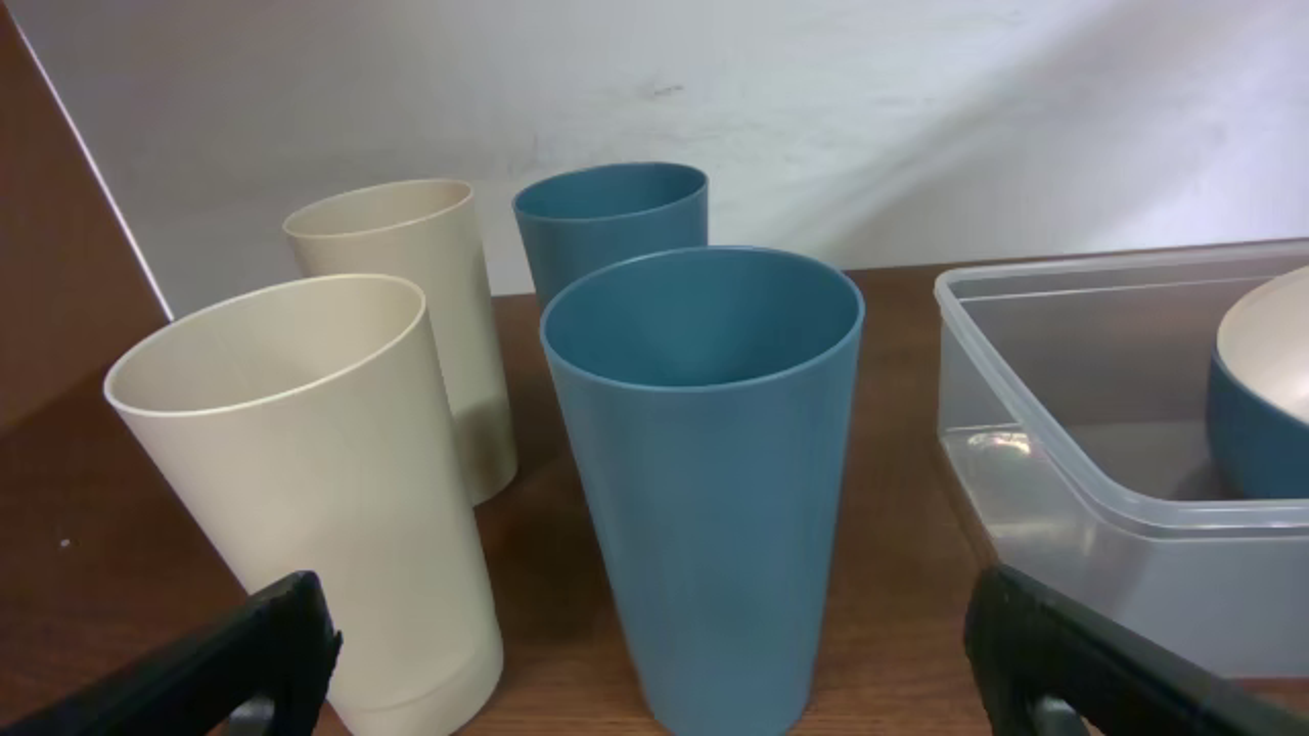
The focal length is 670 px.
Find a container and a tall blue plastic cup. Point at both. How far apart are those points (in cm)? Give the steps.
Container: pixel (1074, 336), depth ~ 35.4 cm
Tall blue plastic cup: pixel (702, 336), depth ~ 24.1 cm
Gap in the image plane ~ 20.8 cm
Depth gap = 35.4 - 24.1 = 11.3 cm
Total distance = sqrt(gap in the image plane**2 + depth gap**2) = sqrt(20.8**2 + 11.3**2) = 23.7 cm
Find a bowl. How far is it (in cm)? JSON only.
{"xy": [1256, 418], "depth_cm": 28.1}
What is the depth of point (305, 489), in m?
0.186
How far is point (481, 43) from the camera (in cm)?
53.6
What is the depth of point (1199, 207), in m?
0.574
